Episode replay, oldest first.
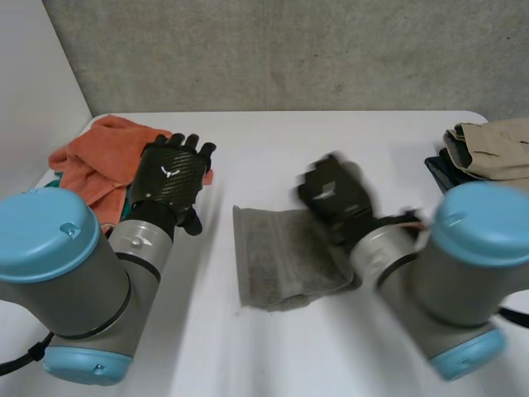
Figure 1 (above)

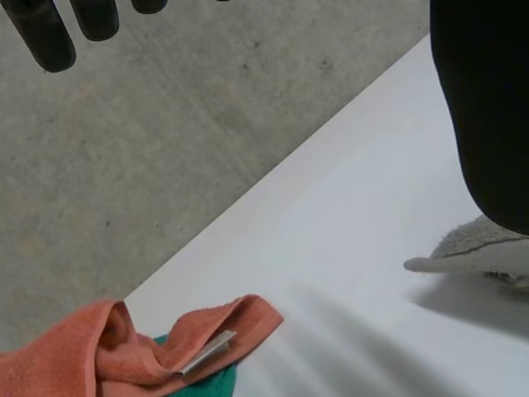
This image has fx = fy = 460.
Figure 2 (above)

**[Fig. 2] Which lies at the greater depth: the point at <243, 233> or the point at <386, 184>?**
The point at <243, 233>

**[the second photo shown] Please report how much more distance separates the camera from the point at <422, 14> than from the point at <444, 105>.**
0.295 metres

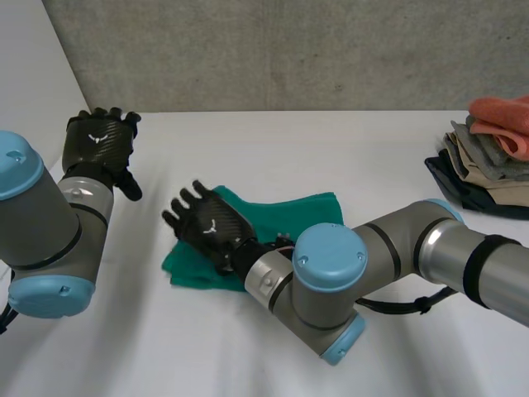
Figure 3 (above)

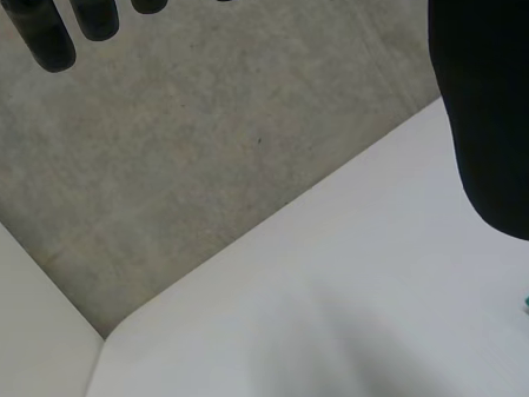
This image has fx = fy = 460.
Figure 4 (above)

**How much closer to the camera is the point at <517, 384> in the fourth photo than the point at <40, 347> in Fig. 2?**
0.137 metres

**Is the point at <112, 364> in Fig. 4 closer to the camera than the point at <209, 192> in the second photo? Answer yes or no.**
Yes

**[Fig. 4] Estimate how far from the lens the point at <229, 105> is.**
0.634 metres

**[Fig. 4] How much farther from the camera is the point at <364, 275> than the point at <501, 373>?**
0.148 metres

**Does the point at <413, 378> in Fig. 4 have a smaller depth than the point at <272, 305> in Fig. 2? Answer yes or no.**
Yes

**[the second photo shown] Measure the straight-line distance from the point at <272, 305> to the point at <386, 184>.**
0.157 metres

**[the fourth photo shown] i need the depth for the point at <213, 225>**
0.674 metres

